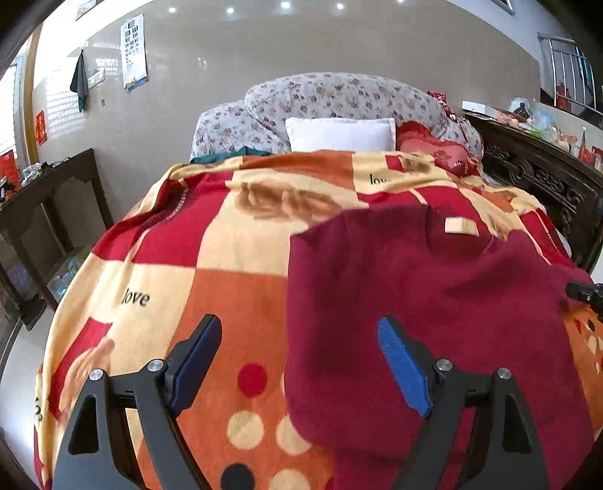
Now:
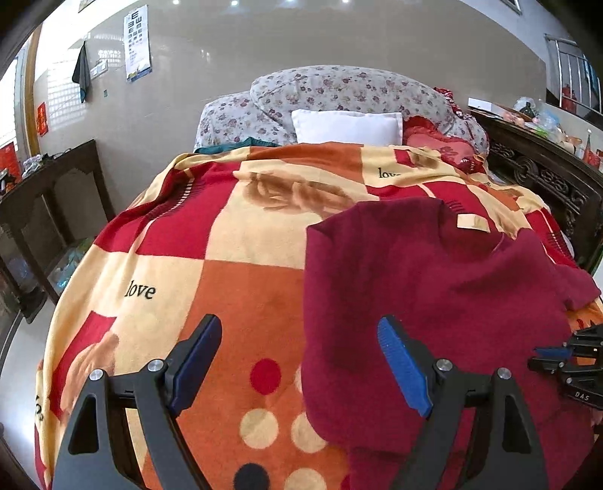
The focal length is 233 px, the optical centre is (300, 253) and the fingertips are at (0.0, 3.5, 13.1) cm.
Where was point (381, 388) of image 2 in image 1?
[366, 391]
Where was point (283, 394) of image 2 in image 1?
[269, 396]
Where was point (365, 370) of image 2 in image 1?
[351, 373]
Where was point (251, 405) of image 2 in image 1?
[238, 407]
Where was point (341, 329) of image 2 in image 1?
[326, 333]
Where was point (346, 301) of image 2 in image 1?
[331, 306]
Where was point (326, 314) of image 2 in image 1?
[310, 320]
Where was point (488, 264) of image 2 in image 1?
[479, 267]
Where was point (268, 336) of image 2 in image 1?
[255, 340]
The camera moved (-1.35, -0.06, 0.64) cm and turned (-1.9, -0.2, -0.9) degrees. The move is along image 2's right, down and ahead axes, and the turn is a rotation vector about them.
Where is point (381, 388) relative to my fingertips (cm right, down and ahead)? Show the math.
Match in image 1: (366, 391)
Lens distortion: too large to triangulate
Estimated depth: about 15.8 cm
Right of the camera: about 6.6 cm
Down from the camera: about 11.0 cm
Offset = (right, down, depth) - fingertips = (6.6, 11.0, 15.8) - (0.0, 3.5, 13.1) = (6.6, 7.5, 2.7) cm
If I closed now, would that point be between the fingertips? no
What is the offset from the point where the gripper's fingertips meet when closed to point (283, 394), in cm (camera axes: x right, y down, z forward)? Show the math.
Match in image 1: (269, 396)
Lens distortion: too large to triangulate
Estimated depth: about 16.9 cm
Right of the camera: about -1.4 cm
Down from the camera: about 11.8 cm
Offset = (right, down, depth) - fingertips = (-1.4, 11.8, 16.9) - (0.0, 3.5, 13.1) = (-1.4, 8.3, 3.8) cm
If I closed now, would that point be between the fingertips? no
